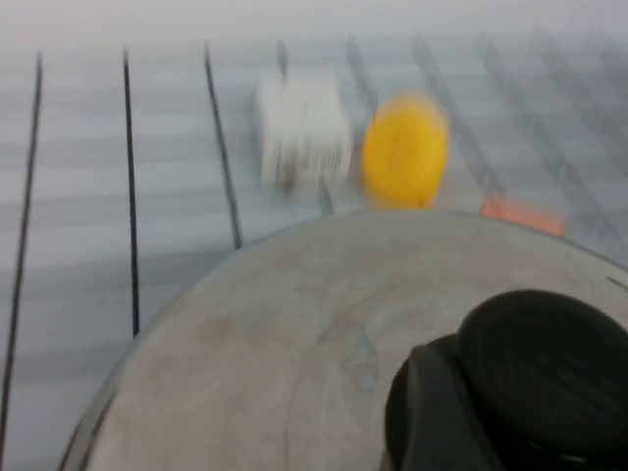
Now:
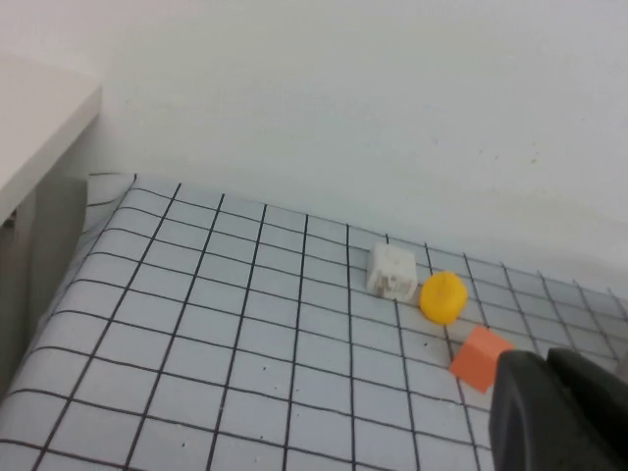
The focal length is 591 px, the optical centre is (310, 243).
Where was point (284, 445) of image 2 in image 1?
out of view
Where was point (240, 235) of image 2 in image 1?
out of view
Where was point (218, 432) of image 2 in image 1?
out of view
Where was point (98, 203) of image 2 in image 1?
out of view
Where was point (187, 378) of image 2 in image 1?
out of view
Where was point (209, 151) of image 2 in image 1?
out of view
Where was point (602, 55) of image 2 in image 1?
out of view
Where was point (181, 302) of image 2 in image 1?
out of view
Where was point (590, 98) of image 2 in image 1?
out of view
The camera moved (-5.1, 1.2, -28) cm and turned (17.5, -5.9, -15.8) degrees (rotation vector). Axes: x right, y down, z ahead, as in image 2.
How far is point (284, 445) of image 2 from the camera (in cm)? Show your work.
Same point in image 1: out of view, so can't triangulate
Depth by eye ≈ 39.8 cm
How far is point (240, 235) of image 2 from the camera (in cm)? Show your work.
Same point in image 1: out of view, so can't triangulate
Depth by eye ≈ 60.9 cm
